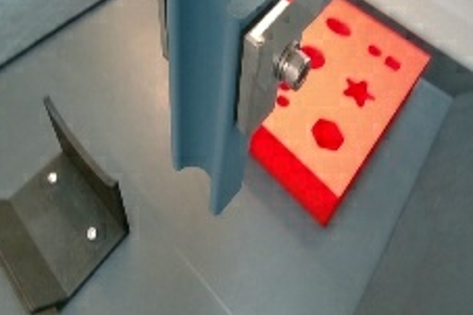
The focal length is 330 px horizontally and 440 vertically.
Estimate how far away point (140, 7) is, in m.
0.544
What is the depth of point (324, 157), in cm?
34.0
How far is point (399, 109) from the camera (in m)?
0.397
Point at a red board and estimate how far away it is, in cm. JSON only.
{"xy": [315, 138], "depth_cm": 35.4}
